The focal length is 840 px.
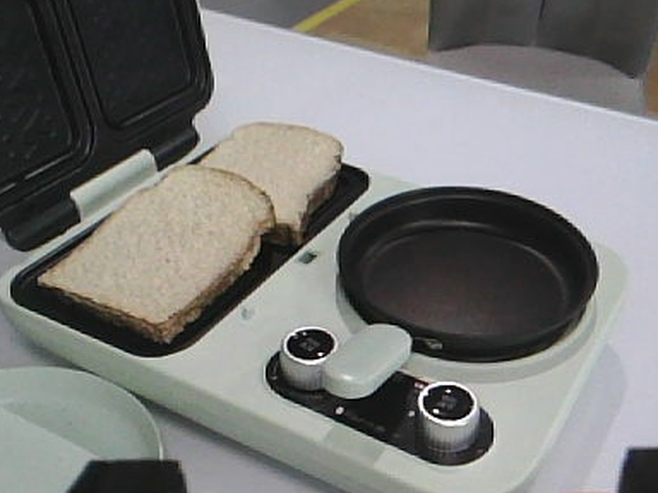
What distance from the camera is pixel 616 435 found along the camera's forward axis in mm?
505

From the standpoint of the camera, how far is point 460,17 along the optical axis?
5.613 ft

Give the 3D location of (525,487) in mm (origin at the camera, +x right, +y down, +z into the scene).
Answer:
(97, 120, 410)

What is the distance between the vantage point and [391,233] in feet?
1.897

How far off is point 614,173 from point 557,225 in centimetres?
23.7

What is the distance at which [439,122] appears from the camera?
846mm

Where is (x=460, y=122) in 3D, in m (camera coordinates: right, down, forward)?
(0.132, -0.124, 0.846)

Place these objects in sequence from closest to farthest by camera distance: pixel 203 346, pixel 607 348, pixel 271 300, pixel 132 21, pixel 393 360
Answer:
pixel 393 360 → pixel 203 346 → pixel 271 300 → pixel 607 348 → pixel 132 21

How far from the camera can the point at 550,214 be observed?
0.565 metres

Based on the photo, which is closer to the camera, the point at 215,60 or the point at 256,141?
the point at 256,141

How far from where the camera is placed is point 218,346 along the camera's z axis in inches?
19.27

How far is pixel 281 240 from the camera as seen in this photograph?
570mm

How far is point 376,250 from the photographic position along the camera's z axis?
56.6cm

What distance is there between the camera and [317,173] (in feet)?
2.026

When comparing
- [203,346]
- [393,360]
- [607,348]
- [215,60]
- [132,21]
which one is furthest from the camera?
[215,60]

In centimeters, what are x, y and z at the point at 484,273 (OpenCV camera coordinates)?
(10.2, 1.7, 54.9)

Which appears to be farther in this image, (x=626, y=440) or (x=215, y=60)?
(x=215, y=60)

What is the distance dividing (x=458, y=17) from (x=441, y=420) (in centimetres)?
142.2

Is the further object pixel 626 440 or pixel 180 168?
pixel 180 168

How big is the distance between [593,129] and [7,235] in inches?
21.75

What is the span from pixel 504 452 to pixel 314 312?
0.491 feet

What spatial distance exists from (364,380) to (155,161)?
31.1 centimetres

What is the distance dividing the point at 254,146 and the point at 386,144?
0.193 metres
